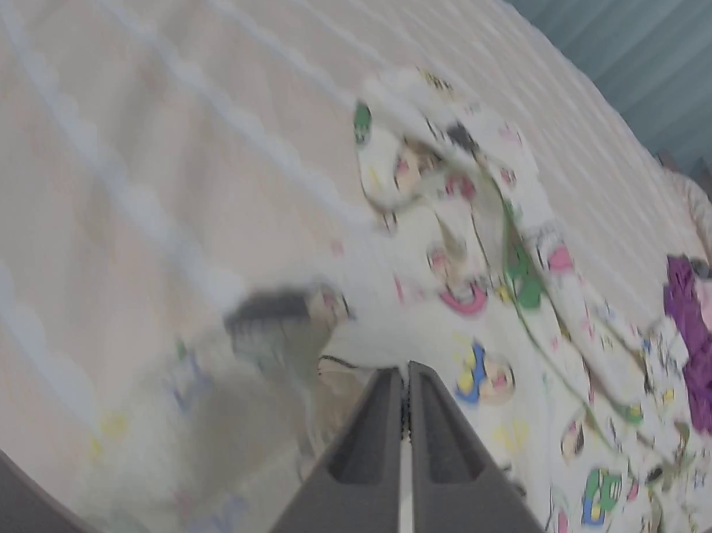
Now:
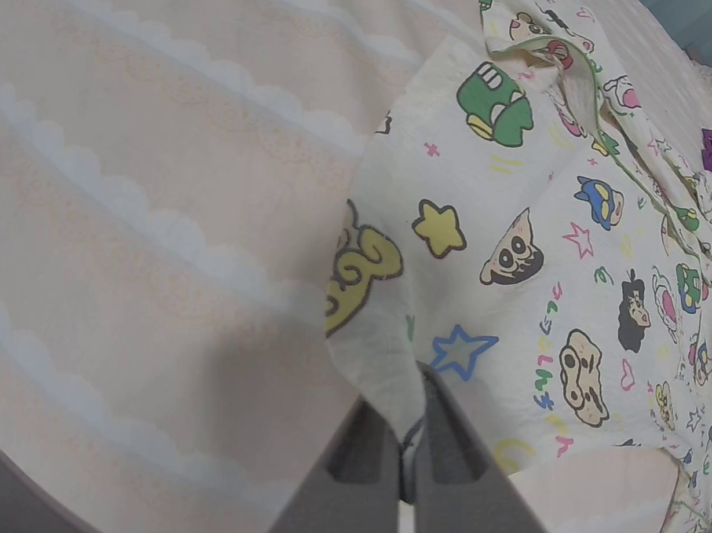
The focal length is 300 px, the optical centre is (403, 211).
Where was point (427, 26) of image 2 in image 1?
[222, 168]
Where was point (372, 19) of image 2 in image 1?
[140, 162]
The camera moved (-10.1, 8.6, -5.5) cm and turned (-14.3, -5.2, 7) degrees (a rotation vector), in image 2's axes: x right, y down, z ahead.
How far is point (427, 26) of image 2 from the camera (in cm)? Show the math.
Same point in image 1: (222, 168)
Lens distortion: too large to triangulate
Depth ≈ 19.4 cm
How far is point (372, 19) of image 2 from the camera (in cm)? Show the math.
Same point in image 1: (140, 162)
Lens distortion: too large to triangulate
Depth ≈ 17.5 cm
